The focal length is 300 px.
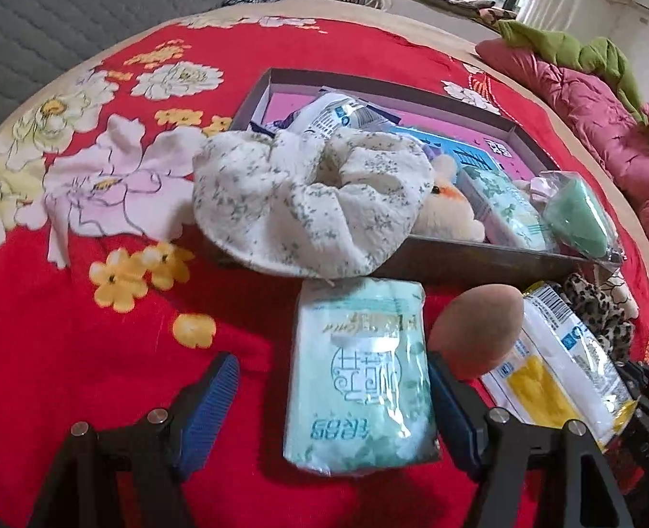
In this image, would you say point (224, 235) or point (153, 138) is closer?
point (224, 235)

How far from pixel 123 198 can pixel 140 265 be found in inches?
2.23

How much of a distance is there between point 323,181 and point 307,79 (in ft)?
0.666

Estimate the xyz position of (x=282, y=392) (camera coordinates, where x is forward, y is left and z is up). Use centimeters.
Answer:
(10.6, 1.6, -5.0)

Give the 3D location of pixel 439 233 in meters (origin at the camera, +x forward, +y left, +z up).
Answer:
(0.129, -0.053, 0.014)

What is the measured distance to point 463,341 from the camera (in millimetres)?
110

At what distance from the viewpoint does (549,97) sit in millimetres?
646

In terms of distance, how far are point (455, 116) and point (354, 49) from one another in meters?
0.231

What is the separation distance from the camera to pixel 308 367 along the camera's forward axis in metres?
0.092

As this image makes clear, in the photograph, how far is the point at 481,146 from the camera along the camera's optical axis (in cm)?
26.9

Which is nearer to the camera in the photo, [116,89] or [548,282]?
[548,282]

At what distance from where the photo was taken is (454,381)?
0.085 metres

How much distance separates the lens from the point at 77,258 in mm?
97

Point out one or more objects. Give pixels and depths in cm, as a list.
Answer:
- tissue pack [361, 373]: 9.1 cm

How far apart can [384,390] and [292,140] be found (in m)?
0.104

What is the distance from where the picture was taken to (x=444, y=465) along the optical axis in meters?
0.097

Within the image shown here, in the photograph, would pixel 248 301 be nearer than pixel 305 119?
Yes

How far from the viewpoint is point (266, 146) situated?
0.114 metres
